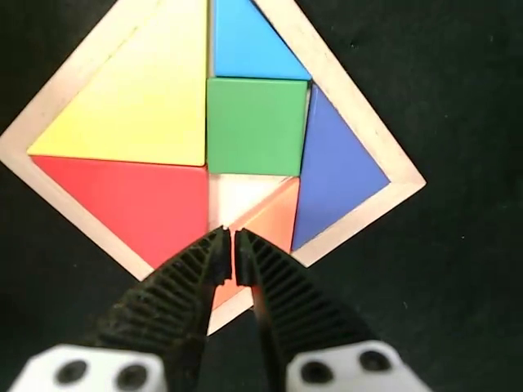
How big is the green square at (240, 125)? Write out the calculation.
Actual span ≈ 3.6 cm
Opposite edges: (207, 124), (303, 128)
Apparent span = √((303 − 207)² + (128 − 124)²) = 96 px
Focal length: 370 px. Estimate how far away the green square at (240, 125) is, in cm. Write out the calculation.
Distance from the camera = focal length × actual span / apparent span = 370 × 3.6 / 96 = 13.9 cm
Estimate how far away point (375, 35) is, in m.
0.132
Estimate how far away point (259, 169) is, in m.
0.142
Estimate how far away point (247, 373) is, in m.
0.191
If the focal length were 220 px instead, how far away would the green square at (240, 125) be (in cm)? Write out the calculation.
Distance from the camera = focal length × actual span / apparent span = 220 × 3.6 / 96 = 8.2 cm
